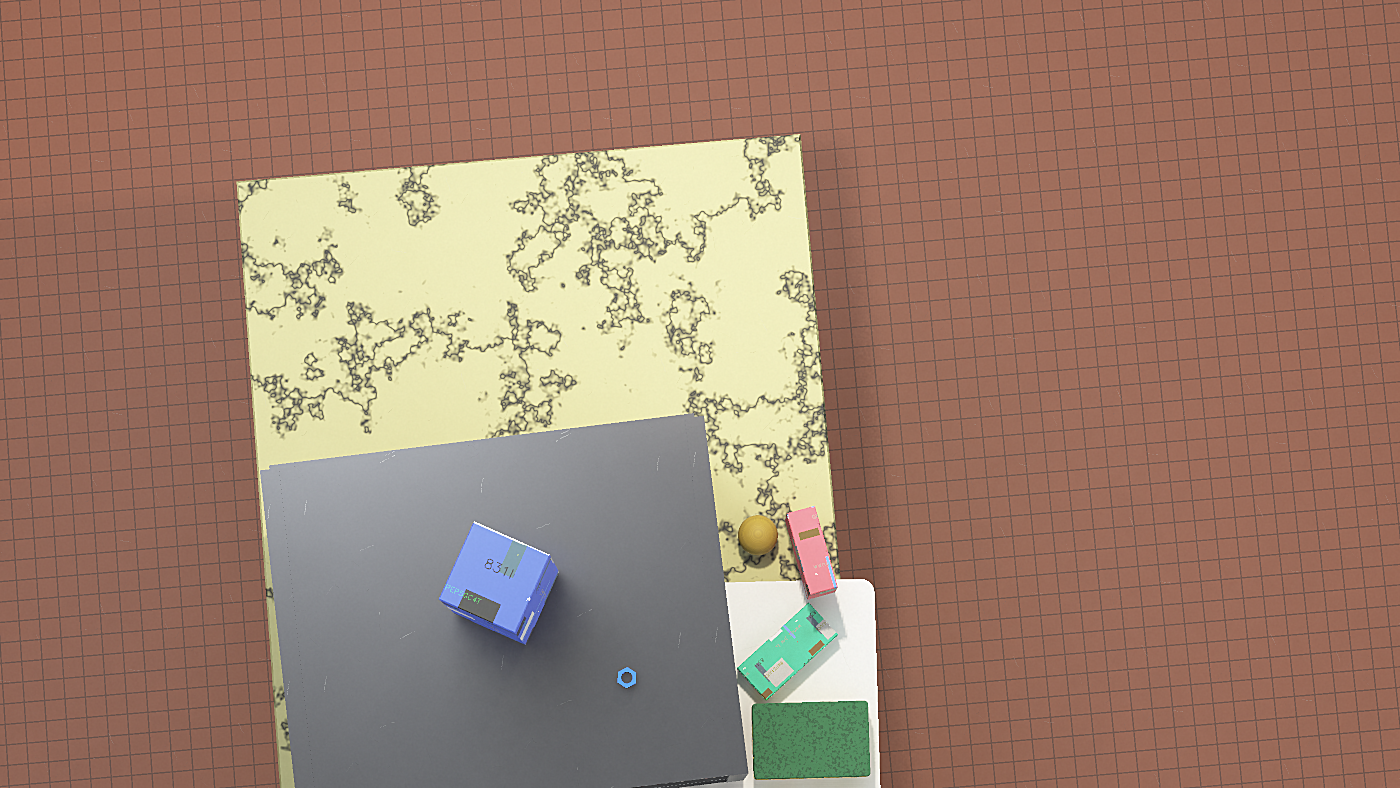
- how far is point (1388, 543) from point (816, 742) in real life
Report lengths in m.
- The distance separating point (816, 742) and point (1388, 543) is roughly 1.17 m.
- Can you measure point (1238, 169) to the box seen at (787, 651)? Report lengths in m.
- Going straight from point (1238, 169) to the box seen at (787, 651) covers 1.22 m.
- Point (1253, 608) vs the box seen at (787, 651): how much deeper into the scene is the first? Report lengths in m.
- In this image, point (1253, 608) is behind the box seen at (787, 651) by roughly 0.87 m.
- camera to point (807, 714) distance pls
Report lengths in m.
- Seen from the camera, point (807, 714) lies at a depth of 3.66 m.
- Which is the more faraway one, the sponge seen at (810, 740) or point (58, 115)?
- As for the sponge seen at (810, 740) and point (58, 115), the farther away is point (58, 115).
